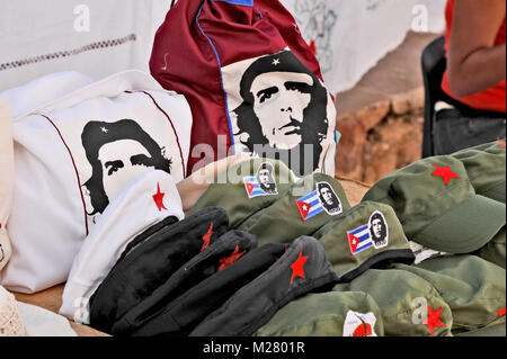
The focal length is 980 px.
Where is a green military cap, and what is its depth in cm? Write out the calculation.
Pixel: (327, 316)
Endpoints: (257, 330), (380, 312)
Size in the image = √((380 - 257)² + (330 - 312)²) = 124 px
Real size ≈ 17.4 cm
Distance = focal length · real size / size in the image = 980 · 17.4 / 124 = 137.5 cm
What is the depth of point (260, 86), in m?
2.062
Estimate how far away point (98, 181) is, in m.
1.769
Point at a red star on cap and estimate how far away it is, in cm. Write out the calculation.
Pixel: (299, 266)
Endpoints: (291, 284), (302, 247)
Size in the image = √((302 - 291)² + (284 - 247)²) = 39 px
Real size ≈ 5.7 cm
Distance = focal length · real size / size in the image = 980 · 5.7 / 39 = 143.2 cm
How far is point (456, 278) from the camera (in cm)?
152.5
